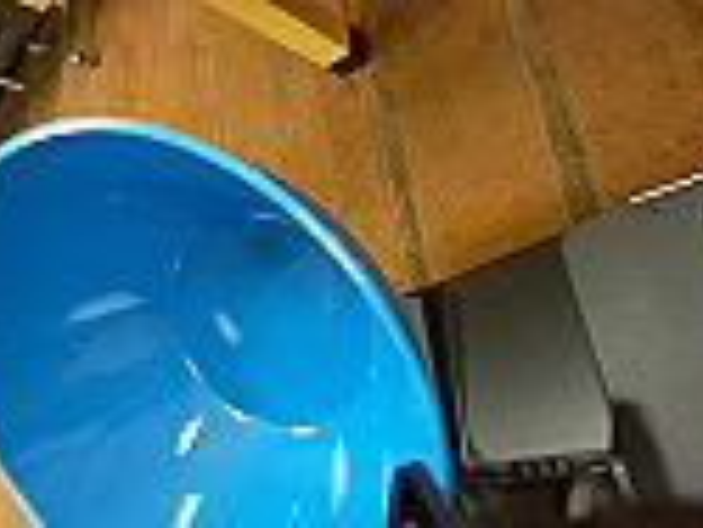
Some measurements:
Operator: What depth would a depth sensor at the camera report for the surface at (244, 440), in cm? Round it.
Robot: 20
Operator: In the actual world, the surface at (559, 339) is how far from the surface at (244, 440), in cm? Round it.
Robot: 45
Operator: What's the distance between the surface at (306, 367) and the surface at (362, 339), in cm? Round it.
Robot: 3
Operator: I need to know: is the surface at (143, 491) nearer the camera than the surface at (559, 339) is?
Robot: yes
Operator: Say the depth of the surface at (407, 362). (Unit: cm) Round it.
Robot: 14
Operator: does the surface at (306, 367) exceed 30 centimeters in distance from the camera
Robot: no
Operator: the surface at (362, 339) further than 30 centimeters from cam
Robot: no
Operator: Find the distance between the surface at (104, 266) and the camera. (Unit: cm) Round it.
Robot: 19
